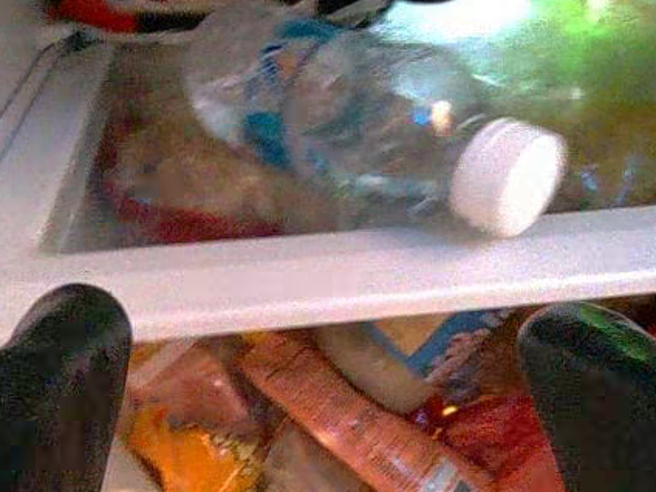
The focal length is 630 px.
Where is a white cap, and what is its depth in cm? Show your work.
Pixel: (511, 166)
Opposite edges: (481, 227), (532, 125)
Size in the image = sqrt((532 - 481)**2 + (227 - 125)**2) = 114 px
Physical size ~ 3.0 cm
Depth = focal length * physical size / size in the image = 630 * 3.0 / 114 = 16.6 cm
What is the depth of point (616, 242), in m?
0.174
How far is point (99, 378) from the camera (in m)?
0.086
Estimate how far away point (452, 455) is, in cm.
32.1
